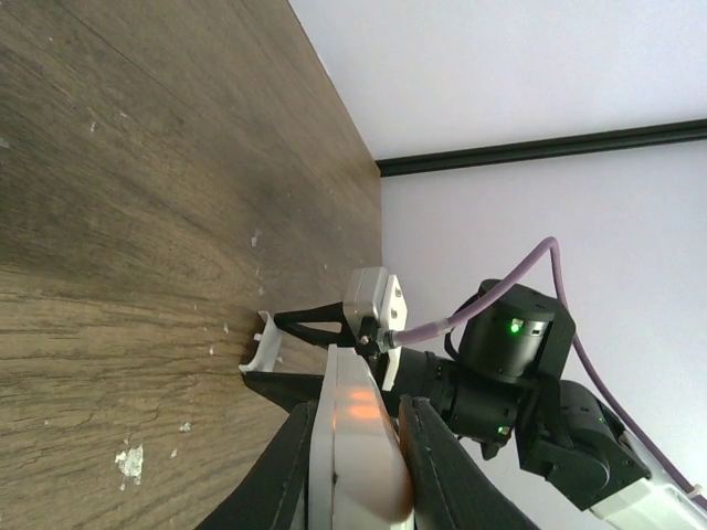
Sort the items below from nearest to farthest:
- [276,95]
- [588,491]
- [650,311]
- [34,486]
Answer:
[34,486], [588,491], [276,95], [650,311]

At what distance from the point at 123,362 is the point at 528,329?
9.85 inches

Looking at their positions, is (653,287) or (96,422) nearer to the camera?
(96,422)

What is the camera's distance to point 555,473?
0.301 metres

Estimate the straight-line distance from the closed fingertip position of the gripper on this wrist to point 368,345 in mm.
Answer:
190

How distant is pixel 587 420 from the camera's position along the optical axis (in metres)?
0.309

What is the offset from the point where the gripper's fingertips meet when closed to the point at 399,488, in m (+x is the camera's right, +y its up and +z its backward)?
(0.005, 0.005, 0.036)

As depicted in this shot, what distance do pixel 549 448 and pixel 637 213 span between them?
2.215 ft

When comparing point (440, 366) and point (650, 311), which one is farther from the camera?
point (650, 311)

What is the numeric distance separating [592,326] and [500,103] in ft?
1.406

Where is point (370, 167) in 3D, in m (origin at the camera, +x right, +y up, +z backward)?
(0.024, 0.192, -0.821)

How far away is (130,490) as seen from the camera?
8.75 inches

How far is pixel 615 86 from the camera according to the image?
693 millimetres

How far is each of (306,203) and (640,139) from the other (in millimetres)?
693

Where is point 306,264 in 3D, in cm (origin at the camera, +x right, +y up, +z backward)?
(-5.7, 0.5, -48.0)

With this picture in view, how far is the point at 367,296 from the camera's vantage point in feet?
0.937

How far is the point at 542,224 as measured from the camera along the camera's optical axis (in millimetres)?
838

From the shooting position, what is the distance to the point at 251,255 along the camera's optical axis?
362 mm

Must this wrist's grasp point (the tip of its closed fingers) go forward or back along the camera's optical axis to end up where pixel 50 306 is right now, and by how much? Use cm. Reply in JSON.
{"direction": "forward", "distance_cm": 9.2}

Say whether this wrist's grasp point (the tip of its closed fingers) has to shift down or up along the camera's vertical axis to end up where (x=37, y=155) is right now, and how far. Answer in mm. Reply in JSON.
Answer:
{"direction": "up", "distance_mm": 84}

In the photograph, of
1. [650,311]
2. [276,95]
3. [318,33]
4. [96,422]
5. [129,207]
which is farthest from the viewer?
[650,311]

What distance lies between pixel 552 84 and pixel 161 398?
0.710 metres

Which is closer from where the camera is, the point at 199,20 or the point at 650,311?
the point at 199,20

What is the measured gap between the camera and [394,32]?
568 mm

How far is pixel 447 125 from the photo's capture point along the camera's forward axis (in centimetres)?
79.6

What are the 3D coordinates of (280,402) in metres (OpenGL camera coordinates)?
(-0.061, -0.104, -0.337)

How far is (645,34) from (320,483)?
74.1 cm
